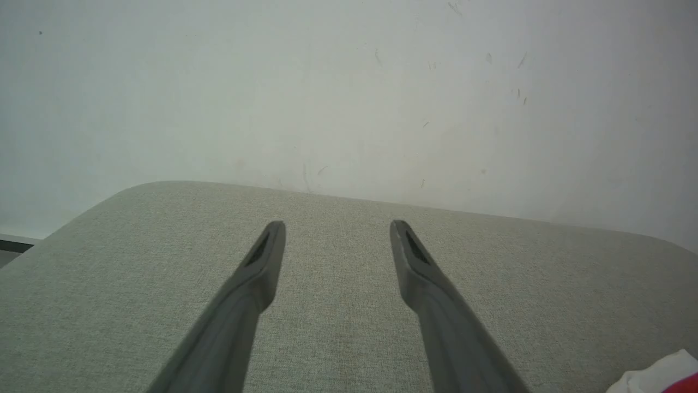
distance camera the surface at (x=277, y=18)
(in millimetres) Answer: 471 mm
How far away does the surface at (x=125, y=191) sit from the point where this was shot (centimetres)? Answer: 45 cm
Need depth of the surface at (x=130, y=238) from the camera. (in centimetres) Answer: 31 cm
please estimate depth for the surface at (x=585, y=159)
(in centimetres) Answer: 57 cm
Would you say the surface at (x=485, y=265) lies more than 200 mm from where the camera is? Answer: yes
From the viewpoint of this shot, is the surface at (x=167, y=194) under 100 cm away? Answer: yes
